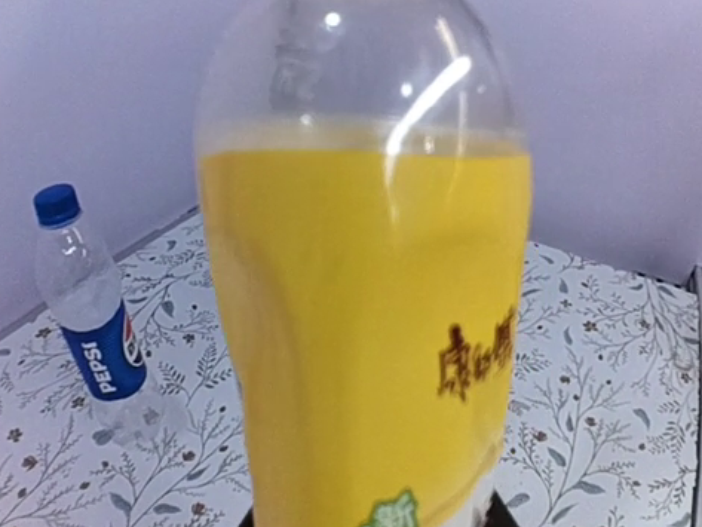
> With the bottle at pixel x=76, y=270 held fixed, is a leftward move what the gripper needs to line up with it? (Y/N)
Y
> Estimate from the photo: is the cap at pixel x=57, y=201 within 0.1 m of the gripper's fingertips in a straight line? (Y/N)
N
